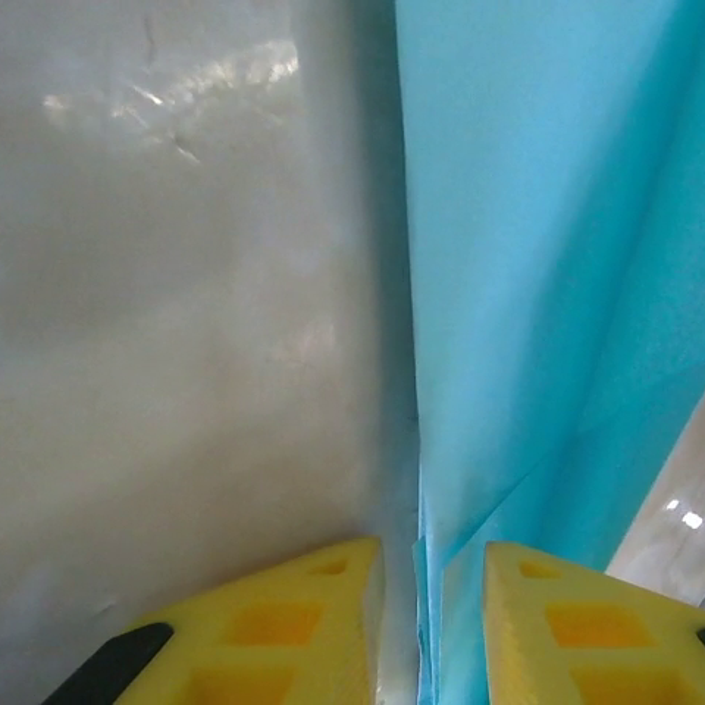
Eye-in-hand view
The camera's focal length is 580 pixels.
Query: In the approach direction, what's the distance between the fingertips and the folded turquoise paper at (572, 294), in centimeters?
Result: Approximately 3.4 cm.
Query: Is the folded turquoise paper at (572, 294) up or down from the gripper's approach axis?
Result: You'd move up.
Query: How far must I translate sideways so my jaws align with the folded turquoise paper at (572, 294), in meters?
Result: Should be 0.026 m to the right.
